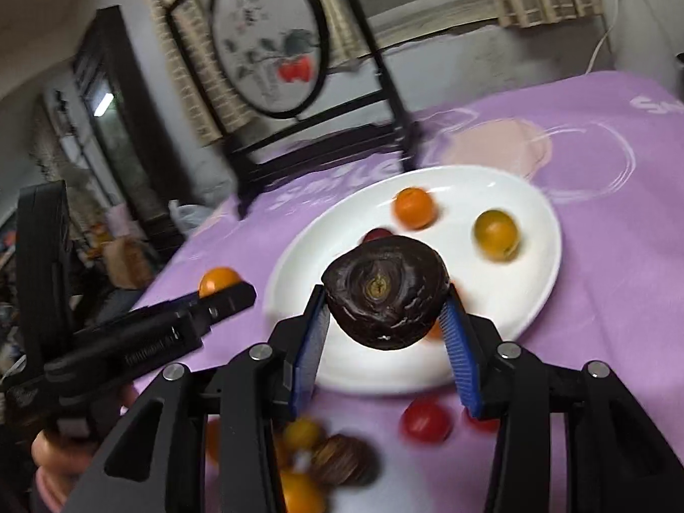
Scanning upward from the bottom edge of the image, which of the orange near <414, 206> or the dark brown fruit near <386, 288> do you hit first?

the dark brown fruit

Trimming the image upward from its lower edge, which of the orange near <414, 206> or the dark brown fruit near <386, 288> is the first to be trimmed off?

the dark brown fruit

Packing a shelf left to right in the order shown in the photo, does the dark brown fruit near <386, 288> go in before or after the yellow-orange round fruit near <495, 231>?

before

Which should a helper touch first if told to work through the objects from right to left in this photo, the dark brown fruit near <386, 288> or the yellow-orange round fruit near <495, 231>?

the yellow-orange round fruit

